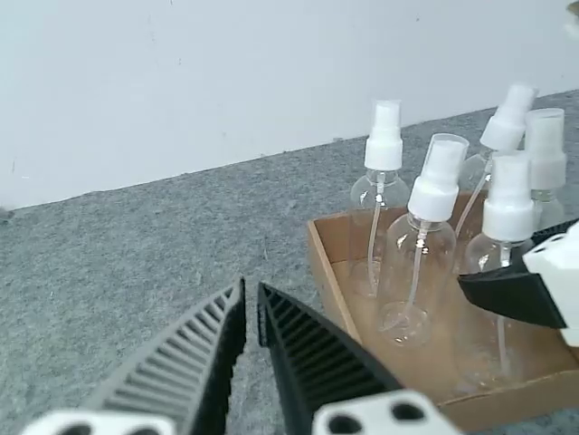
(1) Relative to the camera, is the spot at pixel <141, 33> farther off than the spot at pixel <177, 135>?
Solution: No
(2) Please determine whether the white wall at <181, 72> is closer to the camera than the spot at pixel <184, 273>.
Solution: No
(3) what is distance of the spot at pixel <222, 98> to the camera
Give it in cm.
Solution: 50.3 cm
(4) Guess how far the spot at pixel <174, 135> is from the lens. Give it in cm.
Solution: 51.9 cm
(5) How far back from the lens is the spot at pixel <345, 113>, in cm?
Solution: 54.5 cm
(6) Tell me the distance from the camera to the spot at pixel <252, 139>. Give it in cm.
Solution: 54.6 cm
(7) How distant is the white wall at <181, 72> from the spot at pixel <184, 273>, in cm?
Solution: 23.7 cm
